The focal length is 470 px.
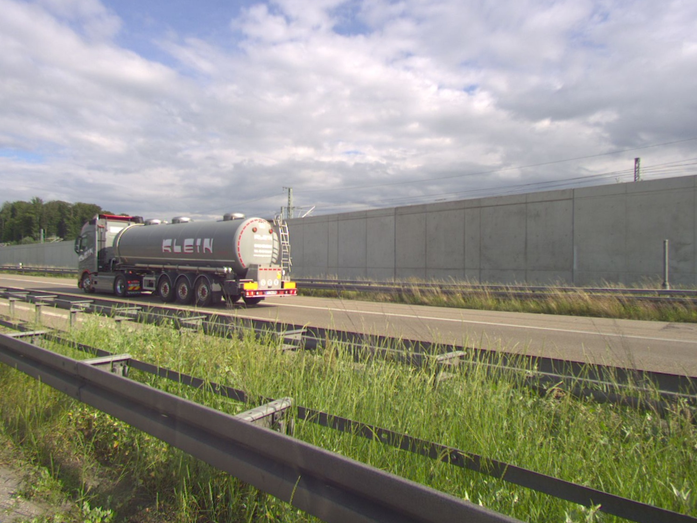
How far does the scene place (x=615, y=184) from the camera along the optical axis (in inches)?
850

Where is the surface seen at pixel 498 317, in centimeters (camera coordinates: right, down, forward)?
(479, 174, 1527)

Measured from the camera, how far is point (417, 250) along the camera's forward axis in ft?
91.5

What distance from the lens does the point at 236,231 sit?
15804mm

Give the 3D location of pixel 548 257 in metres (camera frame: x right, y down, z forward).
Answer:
(9.73, -0.23, 23.33)

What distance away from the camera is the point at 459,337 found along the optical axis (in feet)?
33.6

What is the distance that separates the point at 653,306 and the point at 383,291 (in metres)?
10.6

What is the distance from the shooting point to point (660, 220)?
20537 mm

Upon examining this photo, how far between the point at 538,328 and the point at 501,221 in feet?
44.5

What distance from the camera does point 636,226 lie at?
2107 centimetres

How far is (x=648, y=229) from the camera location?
2081 cm

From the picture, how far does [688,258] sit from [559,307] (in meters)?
7.20

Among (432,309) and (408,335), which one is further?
(432,309)

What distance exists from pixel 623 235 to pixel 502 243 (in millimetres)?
5394

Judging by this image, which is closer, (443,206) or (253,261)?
(253,261)

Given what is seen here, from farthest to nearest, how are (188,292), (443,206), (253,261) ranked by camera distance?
1. (443,206)
2. (188,292)
3. (253,261)

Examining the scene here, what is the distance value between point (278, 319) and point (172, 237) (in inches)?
294

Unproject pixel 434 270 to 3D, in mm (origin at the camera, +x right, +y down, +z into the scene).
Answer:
(4895, 507, 27126)

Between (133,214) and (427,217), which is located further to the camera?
(427,217)

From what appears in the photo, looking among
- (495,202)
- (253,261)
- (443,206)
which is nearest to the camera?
(253,261)

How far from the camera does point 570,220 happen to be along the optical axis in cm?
2272

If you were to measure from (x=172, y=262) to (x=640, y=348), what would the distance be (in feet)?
52.3

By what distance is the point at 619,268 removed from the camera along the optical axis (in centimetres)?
2144
